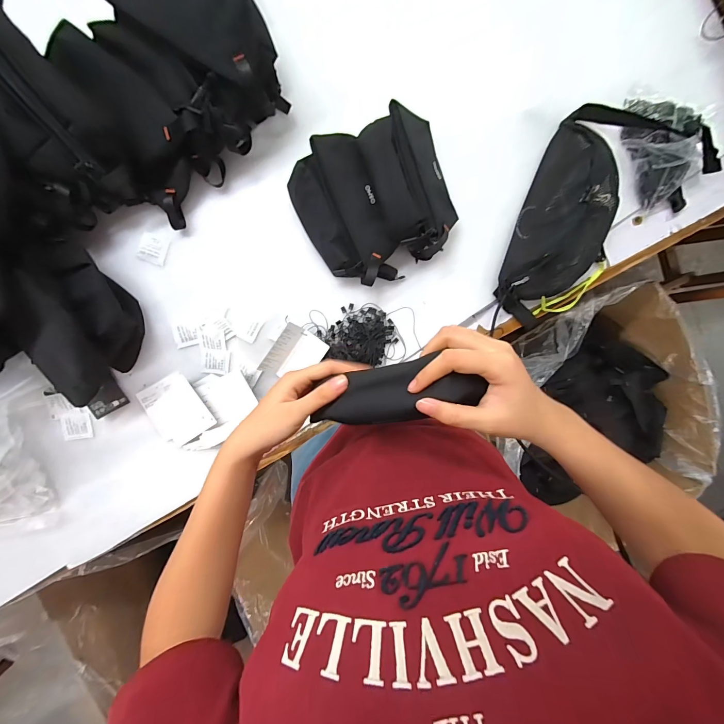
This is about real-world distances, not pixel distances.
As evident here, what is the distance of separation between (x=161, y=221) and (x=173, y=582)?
18.99 inches

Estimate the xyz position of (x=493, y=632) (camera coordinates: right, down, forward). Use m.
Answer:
(0.072, 0.148, 0.174)

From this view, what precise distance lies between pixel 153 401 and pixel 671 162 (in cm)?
90.5

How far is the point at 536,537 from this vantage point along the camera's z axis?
206 millimetres

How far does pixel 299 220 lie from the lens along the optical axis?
1.667ft

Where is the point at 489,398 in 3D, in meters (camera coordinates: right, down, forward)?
(0.104, 0.030, 0.261)

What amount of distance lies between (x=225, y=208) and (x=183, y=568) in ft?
1.599

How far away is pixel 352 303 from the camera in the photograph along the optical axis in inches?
21.14

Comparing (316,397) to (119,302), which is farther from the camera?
(119,302)

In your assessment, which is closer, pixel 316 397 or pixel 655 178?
pixel 316 397

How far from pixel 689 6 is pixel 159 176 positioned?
0.884m

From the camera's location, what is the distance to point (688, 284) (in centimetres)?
118.4

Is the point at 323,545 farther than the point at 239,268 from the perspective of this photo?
No

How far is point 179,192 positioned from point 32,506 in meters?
0.542

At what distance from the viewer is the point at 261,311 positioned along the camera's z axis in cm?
52.0

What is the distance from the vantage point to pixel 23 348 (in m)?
0.432

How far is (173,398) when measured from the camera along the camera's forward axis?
1.668 ft

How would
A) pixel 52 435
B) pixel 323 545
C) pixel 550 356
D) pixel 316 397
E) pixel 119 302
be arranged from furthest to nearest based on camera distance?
pixel 550 356
pixel 52 435
pixel 119 302
pixel 316 397
pixel 323 545

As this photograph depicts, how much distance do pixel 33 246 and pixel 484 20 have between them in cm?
81.4

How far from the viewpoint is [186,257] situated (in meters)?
0.510

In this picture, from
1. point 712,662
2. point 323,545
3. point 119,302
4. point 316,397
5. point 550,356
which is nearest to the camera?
point 712,662

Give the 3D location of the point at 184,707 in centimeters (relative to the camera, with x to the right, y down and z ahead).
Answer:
(-12.2, 23.8, 22.0)

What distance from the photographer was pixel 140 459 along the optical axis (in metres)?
0.538
